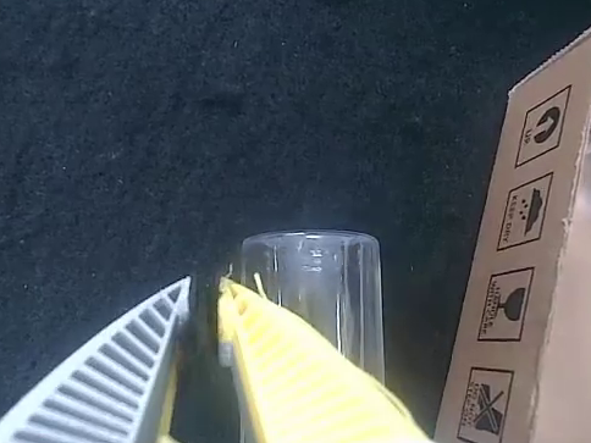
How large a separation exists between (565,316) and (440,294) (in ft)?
0.16

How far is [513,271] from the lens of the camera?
0.610 ft

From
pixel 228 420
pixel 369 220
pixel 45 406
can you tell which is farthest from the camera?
pixel 369 220

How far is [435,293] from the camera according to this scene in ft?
0.69

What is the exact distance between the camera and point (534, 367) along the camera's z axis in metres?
0.16

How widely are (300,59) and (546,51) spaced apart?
0.11 meters

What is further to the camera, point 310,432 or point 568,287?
point 568,287

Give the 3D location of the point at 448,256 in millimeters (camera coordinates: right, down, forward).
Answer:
(58, 13, 215)

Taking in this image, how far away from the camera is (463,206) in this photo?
0.22m

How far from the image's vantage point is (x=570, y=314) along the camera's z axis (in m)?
0.22

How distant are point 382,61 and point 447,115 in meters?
0.03

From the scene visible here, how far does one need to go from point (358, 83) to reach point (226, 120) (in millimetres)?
56

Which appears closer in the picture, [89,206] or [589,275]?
[89,206]

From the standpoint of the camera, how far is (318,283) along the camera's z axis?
0.16m

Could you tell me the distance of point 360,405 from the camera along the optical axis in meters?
0.09

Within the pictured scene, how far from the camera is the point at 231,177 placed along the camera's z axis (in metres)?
0.20

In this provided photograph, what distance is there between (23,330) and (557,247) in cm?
16.8

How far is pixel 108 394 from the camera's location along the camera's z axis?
0.09 m

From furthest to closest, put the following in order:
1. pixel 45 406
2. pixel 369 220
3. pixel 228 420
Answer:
1. pixel 369 220
2. pixel 228 420
3. pixel 45 406

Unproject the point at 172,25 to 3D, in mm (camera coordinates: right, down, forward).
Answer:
(-48, -77, 214)

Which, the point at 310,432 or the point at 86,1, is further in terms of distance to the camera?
the point at 86,1

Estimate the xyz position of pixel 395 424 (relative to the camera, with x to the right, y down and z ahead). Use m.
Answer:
(0.016, 0.032, 0.088)

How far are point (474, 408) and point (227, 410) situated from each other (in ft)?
0.26
